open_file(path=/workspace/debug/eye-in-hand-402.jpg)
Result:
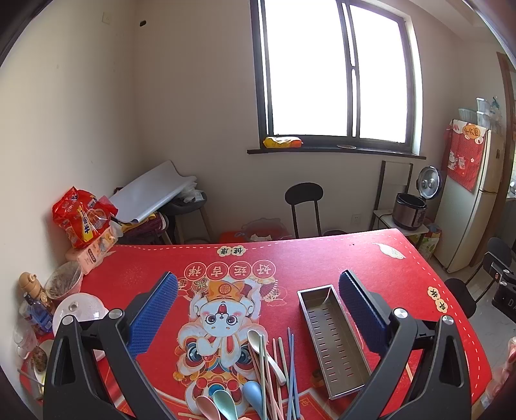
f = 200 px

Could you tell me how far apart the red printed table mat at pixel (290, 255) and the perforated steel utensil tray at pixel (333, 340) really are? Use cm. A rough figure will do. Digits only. 33
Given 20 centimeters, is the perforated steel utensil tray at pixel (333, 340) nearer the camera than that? Nope
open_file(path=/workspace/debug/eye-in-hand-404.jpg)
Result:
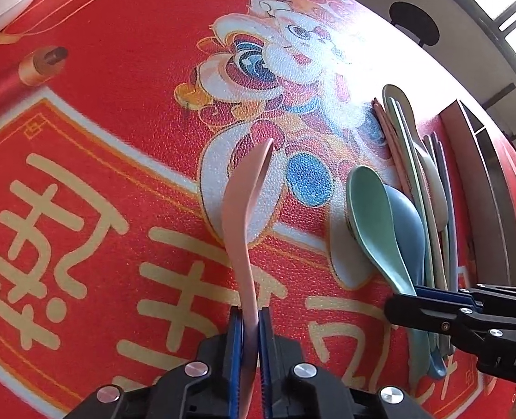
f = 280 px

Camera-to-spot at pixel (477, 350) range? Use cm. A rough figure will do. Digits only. 9
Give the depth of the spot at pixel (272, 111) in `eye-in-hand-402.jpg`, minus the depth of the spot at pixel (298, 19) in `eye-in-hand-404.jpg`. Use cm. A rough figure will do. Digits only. 95
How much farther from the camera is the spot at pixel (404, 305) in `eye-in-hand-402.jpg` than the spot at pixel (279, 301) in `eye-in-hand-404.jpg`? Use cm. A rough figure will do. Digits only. 26
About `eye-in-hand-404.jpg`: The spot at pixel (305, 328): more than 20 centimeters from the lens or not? Nope
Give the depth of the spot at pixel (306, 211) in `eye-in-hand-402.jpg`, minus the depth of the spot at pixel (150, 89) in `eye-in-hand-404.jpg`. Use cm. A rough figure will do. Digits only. 130
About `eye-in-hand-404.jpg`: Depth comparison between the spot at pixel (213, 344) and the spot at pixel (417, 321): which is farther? spot at pixel (417, 321)
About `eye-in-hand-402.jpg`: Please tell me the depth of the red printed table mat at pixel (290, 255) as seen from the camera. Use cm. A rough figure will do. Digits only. 65
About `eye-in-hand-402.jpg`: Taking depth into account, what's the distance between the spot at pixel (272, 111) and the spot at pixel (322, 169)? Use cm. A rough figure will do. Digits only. 54
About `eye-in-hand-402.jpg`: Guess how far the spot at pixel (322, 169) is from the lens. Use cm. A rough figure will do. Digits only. 133
